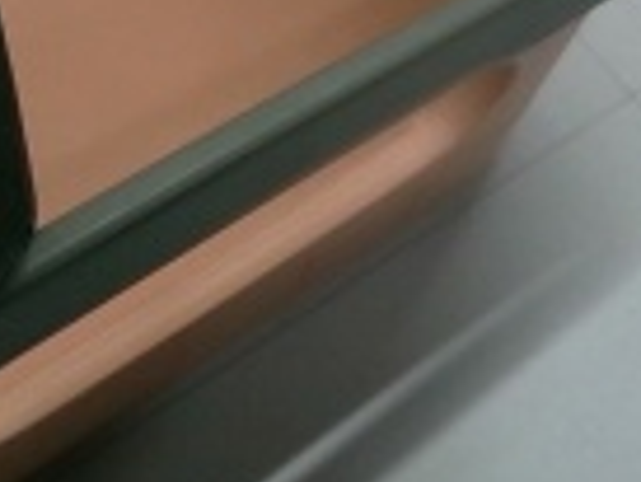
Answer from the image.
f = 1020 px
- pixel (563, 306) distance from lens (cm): 20
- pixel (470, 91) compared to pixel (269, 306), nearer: pixel (470, 91)
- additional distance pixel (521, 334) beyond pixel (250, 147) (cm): 9
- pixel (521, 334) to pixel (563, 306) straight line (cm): 1
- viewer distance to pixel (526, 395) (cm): 19
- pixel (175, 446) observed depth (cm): 18
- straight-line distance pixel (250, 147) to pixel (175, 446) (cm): 9
